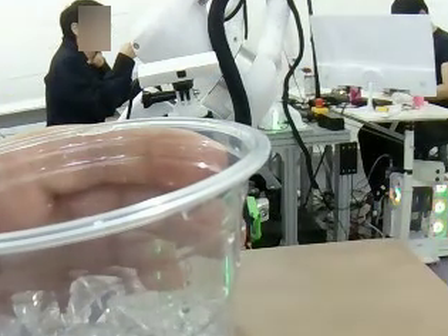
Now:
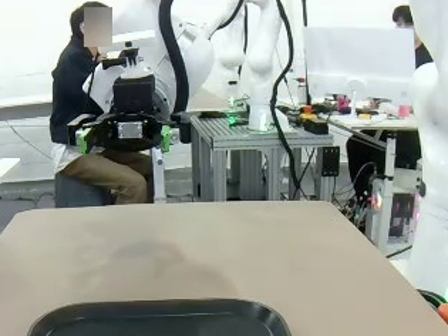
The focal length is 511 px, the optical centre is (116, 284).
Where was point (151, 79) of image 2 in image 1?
[209, 117]
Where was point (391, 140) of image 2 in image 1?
[410, 132]
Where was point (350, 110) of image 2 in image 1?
[365, 102]
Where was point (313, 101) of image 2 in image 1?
[322, 92]
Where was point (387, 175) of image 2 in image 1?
[406, 169]
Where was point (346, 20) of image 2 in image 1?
[345, 4]
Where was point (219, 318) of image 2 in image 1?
out of view
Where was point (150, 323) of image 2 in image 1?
out of view
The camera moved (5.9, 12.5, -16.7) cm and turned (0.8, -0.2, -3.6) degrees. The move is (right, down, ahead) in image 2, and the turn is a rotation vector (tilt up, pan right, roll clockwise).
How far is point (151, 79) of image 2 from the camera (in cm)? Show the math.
In image 1: (209, 117)
Lens distortion: too large to triangulate
Depth ≈ 63.9 cm
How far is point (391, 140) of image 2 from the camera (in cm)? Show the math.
In image 1: (410, 132)
Lens distortion: too large to triangulate
Depth ≈ 231.4 cm
